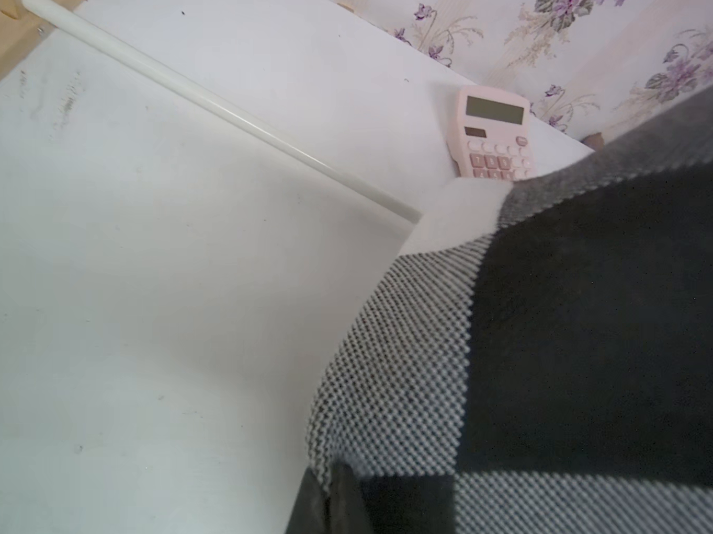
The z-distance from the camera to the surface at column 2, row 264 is 19 centimetres.
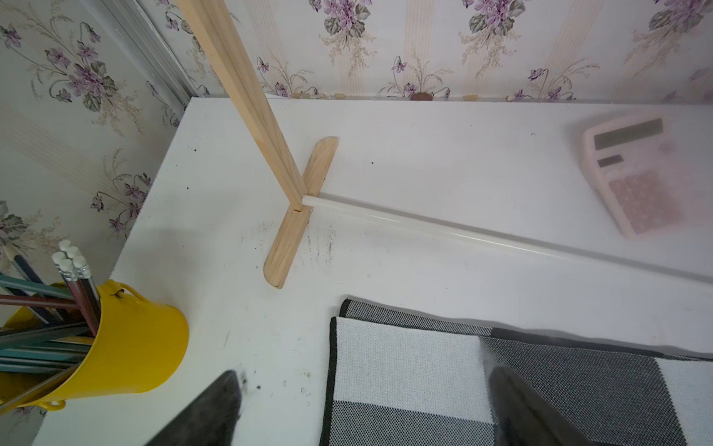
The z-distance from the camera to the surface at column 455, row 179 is 40 centimetres.
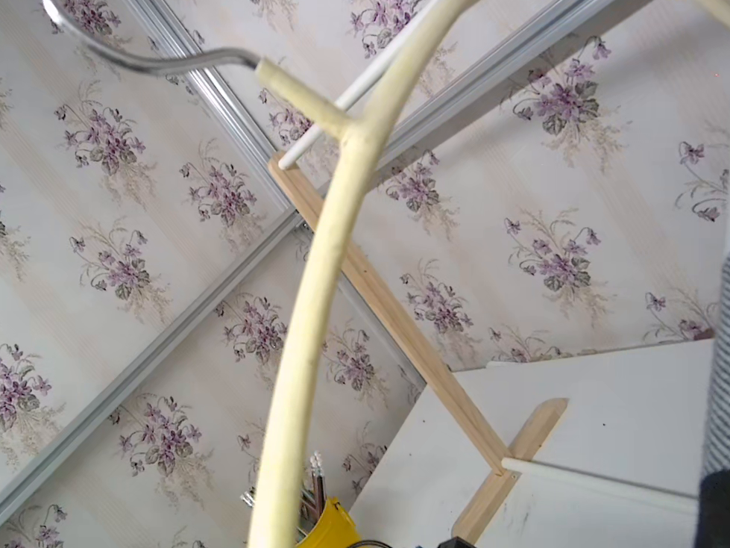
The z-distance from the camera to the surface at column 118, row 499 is 64 centimetres.
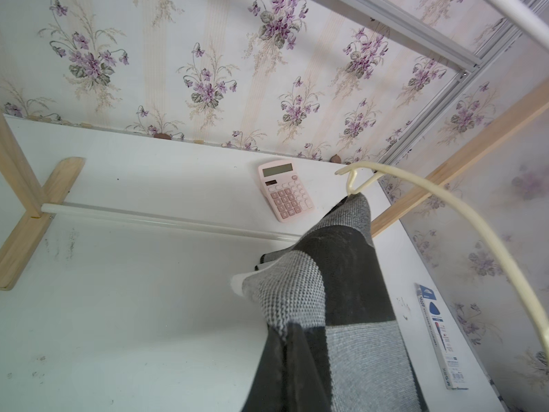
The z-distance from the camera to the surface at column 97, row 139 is 50 centimetres.
